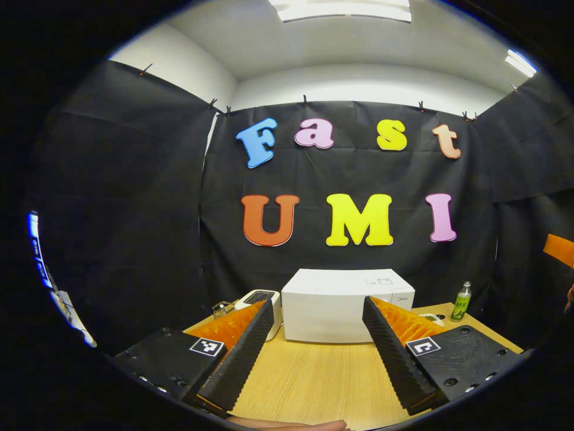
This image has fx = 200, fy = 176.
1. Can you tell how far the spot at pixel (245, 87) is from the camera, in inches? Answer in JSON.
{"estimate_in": 47.8}
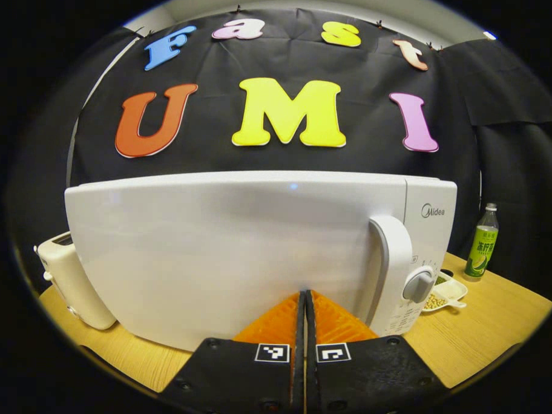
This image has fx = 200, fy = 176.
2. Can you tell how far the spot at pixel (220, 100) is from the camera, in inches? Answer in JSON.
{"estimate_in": 20.1}
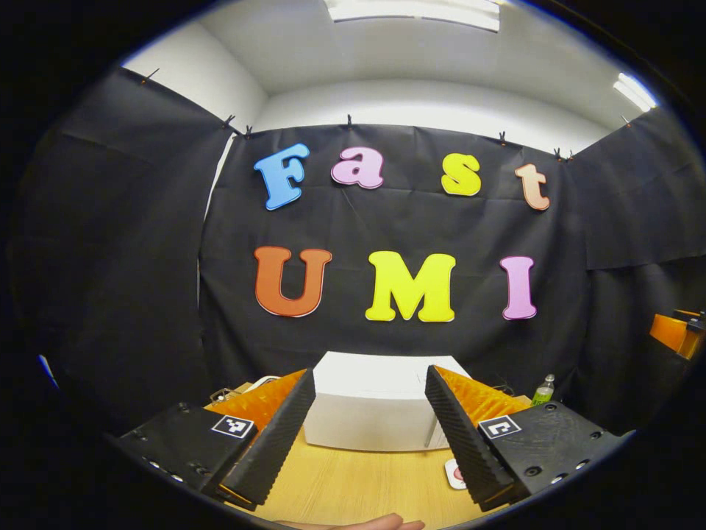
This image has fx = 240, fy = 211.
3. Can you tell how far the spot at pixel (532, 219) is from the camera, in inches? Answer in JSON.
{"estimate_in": 30.3}
